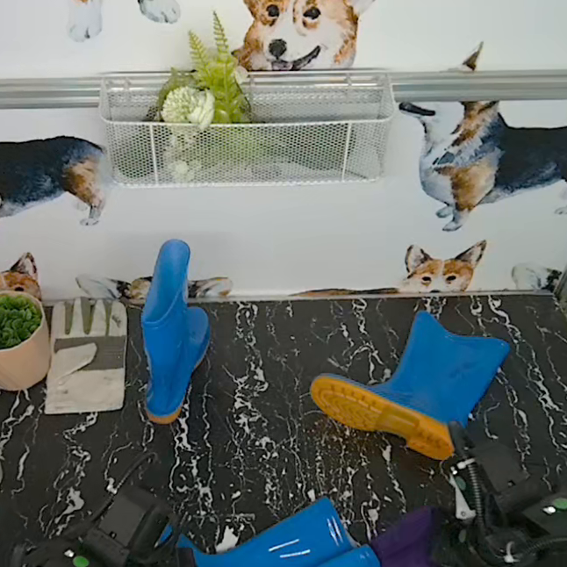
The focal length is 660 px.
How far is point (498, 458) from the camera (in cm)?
67.8
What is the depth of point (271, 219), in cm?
113.8
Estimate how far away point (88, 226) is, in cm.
115.2
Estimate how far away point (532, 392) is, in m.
1.10
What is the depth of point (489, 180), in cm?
109.7
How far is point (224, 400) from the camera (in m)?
1.10
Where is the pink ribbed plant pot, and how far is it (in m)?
(28, 364), 1.029 m
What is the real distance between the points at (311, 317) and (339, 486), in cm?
35.7
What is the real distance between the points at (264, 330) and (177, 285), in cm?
30.2
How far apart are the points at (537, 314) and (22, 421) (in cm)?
94.5
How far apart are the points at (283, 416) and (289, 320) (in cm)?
22.0
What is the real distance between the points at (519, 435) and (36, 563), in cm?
78.2
